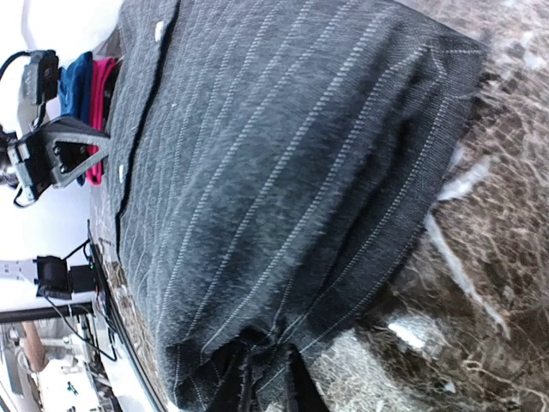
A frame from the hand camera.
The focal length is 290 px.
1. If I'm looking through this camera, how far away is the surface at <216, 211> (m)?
0.08
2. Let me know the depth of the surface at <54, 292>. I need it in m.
0.46
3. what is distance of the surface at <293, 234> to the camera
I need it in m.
0.08
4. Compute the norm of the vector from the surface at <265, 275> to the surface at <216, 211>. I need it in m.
0.02
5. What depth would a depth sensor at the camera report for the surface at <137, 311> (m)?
0.32
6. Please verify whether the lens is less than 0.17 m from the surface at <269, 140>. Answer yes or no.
Yes
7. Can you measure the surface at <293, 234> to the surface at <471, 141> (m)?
0.06
